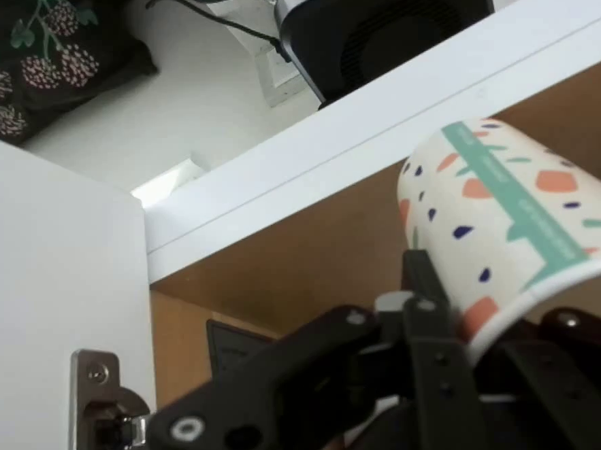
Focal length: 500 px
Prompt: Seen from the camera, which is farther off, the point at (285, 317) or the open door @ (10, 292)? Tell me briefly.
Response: The more distant is the point at (285, 317).

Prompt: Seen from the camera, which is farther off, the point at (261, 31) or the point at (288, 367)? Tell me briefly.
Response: The more distant is the point at (261, 31).

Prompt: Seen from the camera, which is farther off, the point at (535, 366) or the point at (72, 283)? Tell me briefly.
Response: The more distant is the point at (72, 283).

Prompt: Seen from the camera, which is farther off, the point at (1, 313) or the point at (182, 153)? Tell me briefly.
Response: The more distant is the point at (182, 153).

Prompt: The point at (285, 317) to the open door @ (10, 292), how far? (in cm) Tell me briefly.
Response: 17.7 cm

